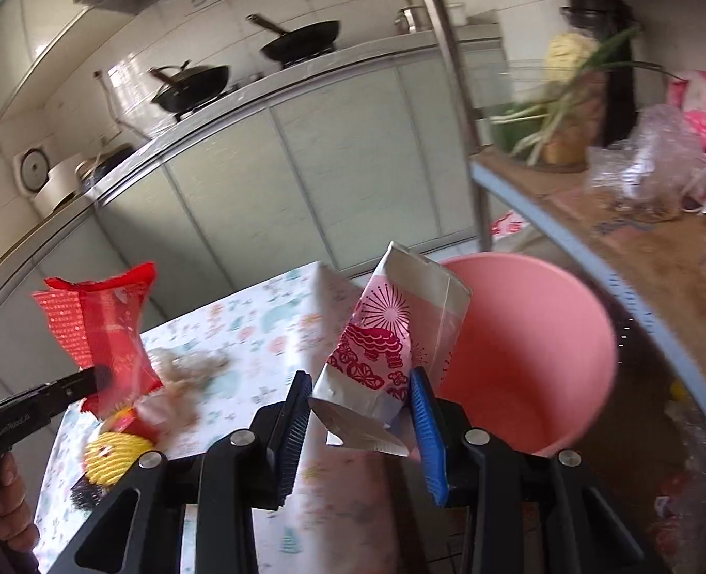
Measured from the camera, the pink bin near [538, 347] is 31cm away.
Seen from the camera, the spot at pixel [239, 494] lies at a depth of 6cm.
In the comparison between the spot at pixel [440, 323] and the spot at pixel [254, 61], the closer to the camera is the spot at pixel [440, 323].
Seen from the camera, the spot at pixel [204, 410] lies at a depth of 29cm.
